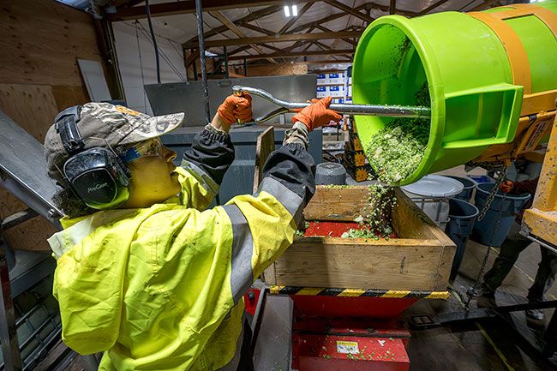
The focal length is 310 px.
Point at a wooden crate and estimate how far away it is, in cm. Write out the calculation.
Position in the image: (362, 254)
Endpoints: (254, 189), (449, 270)
Span in the image = √((449 − 254)² + (270 − 189)²) = 211 px
True span ≈ 83.7 cm
Distance = focal length × true span / span in the image = 310 × 83.7 / 211 = 123.0 cm
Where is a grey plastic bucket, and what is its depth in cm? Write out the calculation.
Position in the image: (460, 228)
Endpoints: (453, 278), (463, 200)
Span in the image = √((463 − 453)² + (278 − 200)²) = 79 px
True span ≈ 64.8 cm
Distance = focal length × true span / span in the image = 310 × 64.8 / 79 = 254.3 cm
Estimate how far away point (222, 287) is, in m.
0.84
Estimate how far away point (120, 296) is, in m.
0.80
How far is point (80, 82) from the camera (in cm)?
297.1
